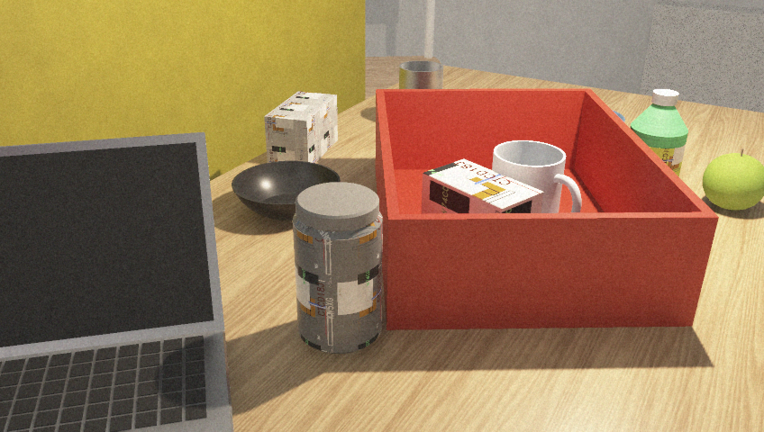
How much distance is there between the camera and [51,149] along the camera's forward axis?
2.113ft

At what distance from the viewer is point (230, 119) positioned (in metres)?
1.30

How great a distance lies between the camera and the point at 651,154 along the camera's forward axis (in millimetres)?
796

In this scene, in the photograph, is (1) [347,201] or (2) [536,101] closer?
(1) [347,201]

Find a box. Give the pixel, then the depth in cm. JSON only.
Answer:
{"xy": [302, 128], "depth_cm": 102.5}

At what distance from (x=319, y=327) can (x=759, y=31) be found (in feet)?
8.69

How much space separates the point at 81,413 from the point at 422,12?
2.81 meters

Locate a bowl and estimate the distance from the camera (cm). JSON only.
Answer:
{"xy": [278, 185], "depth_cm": 97.1}

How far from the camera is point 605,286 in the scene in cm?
68.8

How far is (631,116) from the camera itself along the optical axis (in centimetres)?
128.3

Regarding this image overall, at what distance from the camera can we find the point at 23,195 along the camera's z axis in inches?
25.17

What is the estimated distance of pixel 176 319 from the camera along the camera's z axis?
67.0 centimetres

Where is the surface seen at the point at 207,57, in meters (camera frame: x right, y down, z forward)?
(-0.292, -0.266, 1.217)

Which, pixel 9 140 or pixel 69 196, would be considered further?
pixel 9 140

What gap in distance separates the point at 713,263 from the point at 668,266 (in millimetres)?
179

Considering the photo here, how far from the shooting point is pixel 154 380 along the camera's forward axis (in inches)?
24.16

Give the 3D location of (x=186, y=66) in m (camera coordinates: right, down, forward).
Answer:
(-0.317, -0.243, 1.177)

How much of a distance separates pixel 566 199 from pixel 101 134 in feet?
2.19

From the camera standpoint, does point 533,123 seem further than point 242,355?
Yes
